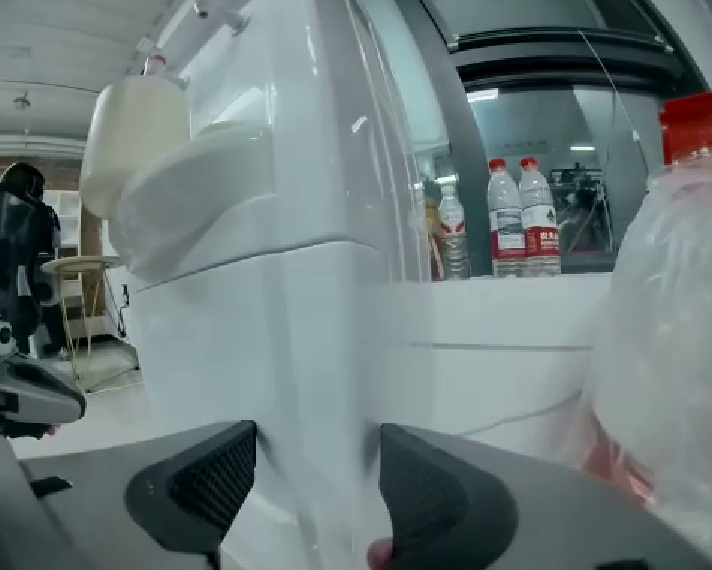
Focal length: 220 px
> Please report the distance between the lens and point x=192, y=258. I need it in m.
about 0.10 meters
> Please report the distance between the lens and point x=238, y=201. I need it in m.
about 0.09 meters
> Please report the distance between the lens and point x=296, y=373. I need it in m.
about 0.08 meters
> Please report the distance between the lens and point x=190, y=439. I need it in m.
about 0.05 meters
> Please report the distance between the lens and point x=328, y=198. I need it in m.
about 0.08 meters
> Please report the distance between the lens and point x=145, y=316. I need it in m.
about 0.13 meters
